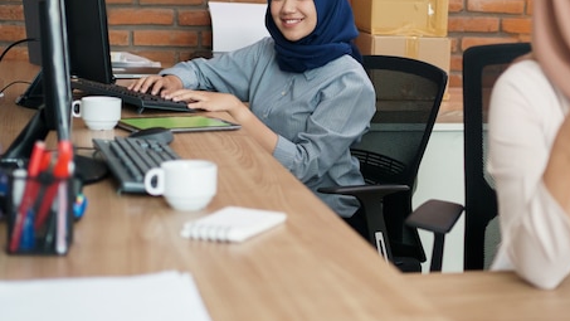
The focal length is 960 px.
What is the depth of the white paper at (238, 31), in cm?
351.2
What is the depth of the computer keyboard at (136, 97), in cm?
245.3
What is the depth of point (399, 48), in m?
3.439
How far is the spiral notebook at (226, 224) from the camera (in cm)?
130.4
